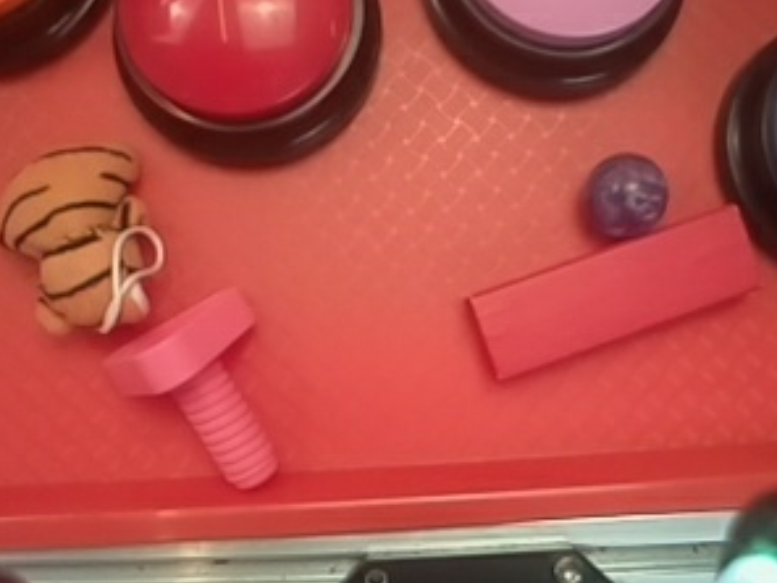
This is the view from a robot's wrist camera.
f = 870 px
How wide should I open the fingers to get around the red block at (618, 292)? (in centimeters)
Maybe 2.8 centimeters.
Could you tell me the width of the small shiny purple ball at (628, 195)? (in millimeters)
My estimate is 25 millimeters.
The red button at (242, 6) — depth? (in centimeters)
25.0 centimeters or so.
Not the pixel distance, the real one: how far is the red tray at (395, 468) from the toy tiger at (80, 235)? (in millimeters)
~122 millimeters
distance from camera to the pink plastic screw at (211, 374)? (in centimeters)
It's roughly 26.4 centimeters from the lens.
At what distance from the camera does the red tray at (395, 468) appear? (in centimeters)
I'd say 28.3 centimeters.
